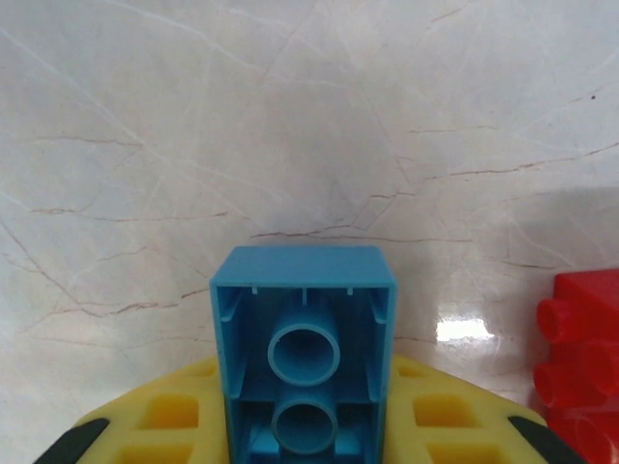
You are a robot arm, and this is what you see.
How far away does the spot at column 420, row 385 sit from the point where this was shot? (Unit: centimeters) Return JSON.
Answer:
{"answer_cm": 7.3}
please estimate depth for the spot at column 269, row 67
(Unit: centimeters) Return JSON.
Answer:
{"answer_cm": 7.8}
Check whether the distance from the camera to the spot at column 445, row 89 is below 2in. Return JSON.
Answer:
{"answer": false}
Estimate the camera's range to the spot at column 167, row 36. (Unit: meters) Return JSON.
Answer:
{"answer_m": 0.078}
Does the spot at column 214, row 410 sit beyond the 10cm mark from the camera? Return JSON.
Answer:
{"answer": false}
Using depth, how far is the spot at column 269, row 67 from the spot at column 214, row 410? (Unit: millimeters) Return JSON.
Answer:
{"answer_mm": 67}
